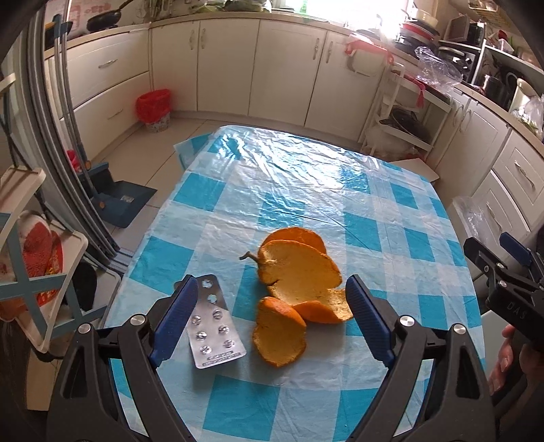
> Who is nearer to the camera, the surface at [184, 75] or the surface at [222, 368]?
Out of the surface at [184, 75] and the surface at [222, 368], closest to the camera is the surface at [222, 368].
> Does the surface at [245, 229] or the surface at [140, 139] sit farther from the camera?
In this photo, of the surface at [245, 229] and the surface at [140, 139], the more distant one is the surface at [140, 139].
> Find the depth of the surface at [220, 77].
The depth of the surface at [220, 77] is 105.7 cm.
> Does the gap between the lens and the surface at [350, 384] exceed 8 cm?
yep
